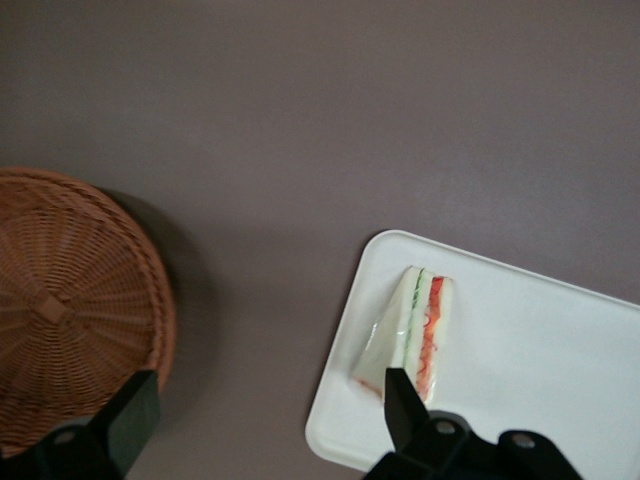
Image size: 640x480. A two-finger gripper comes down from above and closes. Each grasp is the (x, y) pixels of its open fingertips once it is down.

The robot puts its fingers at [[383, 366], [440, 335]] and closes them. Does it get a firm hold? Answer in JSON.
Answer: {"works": false, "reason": "finger_hits_object"}

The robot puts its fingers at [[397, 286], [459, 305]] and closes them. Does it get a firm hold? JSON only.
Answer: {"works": false, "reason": "slips"}

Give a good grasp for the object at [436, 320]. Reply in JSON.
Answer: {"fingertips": [[372, 347], [454, 354]]}

